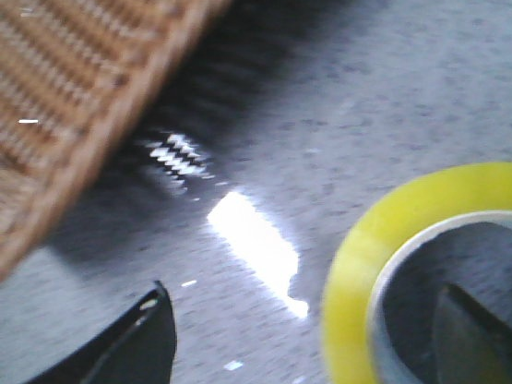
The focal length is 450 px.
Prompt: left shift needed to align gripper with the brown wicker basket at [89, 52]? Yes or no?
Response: yes

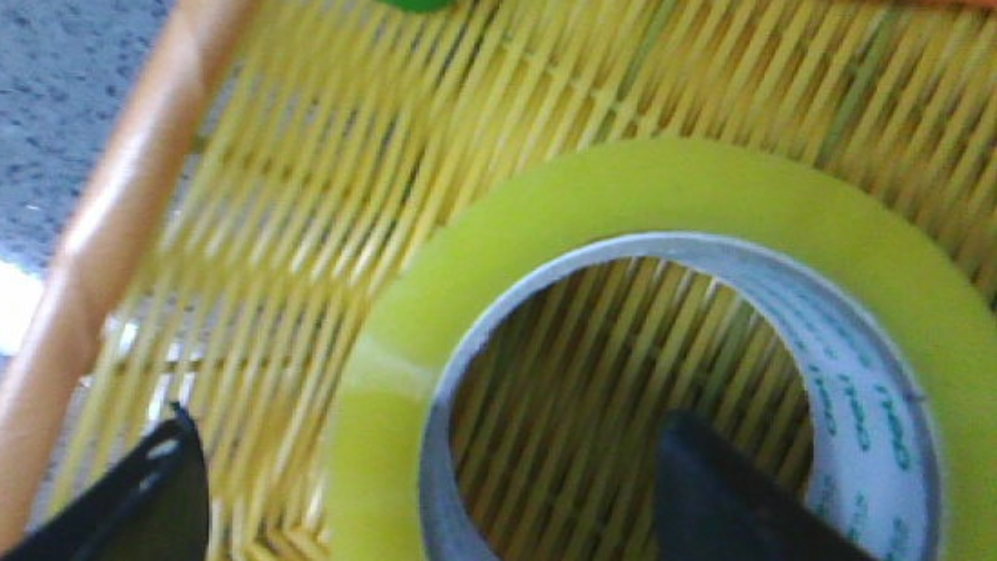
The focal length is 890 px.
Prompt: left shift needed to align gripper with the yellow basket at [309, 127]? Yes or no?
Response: yes

